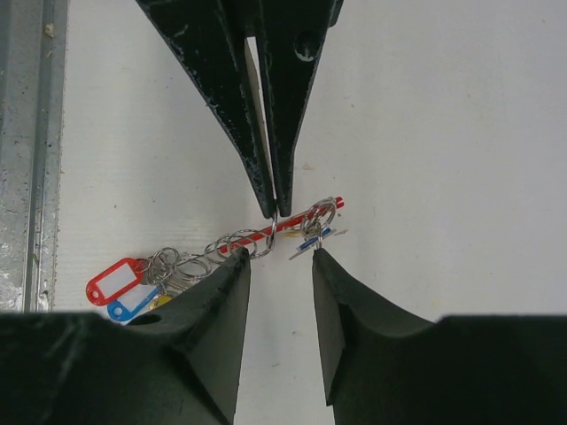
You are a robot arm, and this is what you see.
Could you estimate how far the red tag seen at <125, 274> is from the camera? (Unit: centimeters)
Around 26.4 cm.
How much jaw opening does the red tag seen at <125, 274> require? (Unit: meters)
Close to 0.022 m.
